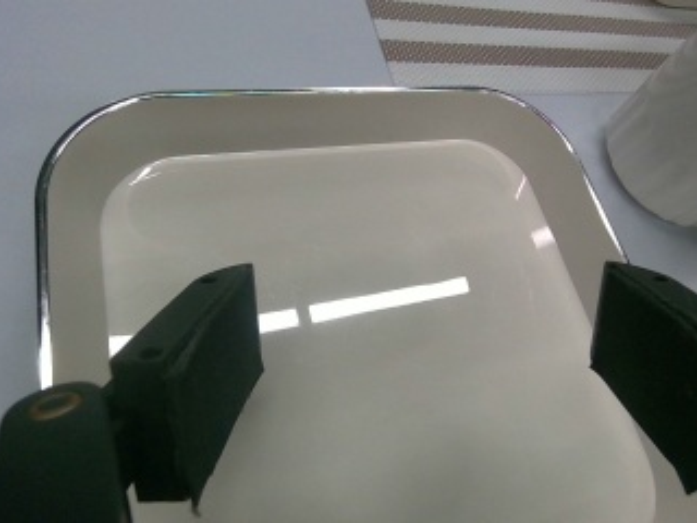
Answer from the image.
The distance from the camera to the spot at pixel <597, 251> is 14.5 cm.
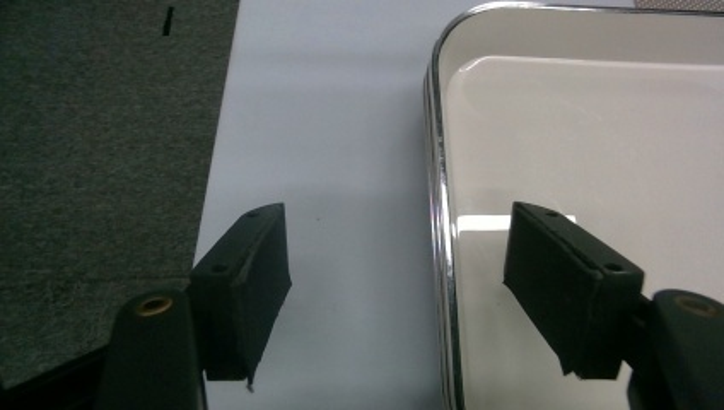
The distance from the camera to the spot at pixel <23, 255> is 74.8 cm.
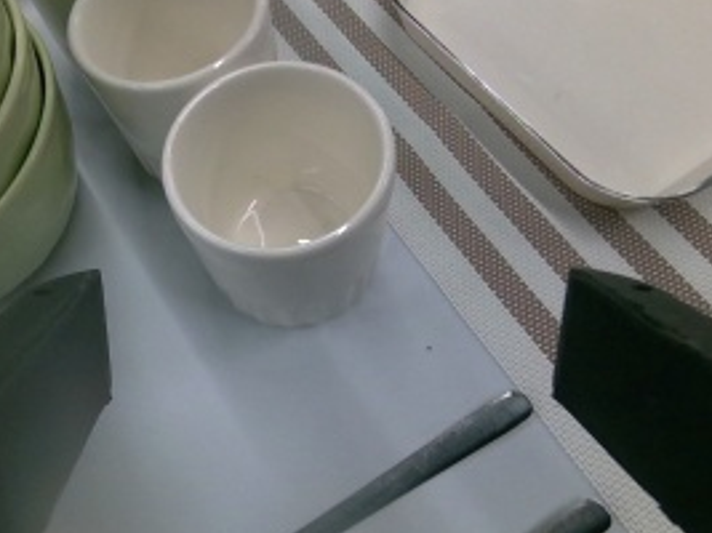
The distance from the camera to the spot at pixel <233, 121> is 17.4 cm.
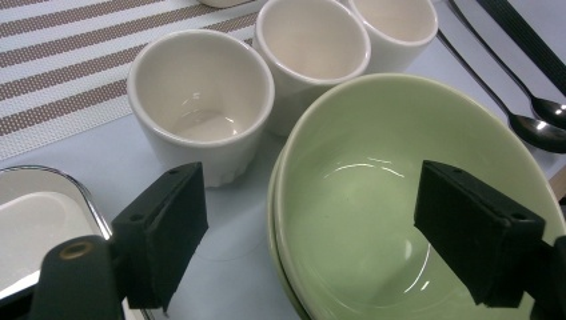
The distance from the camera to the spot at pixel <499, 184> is 13.9 cm.
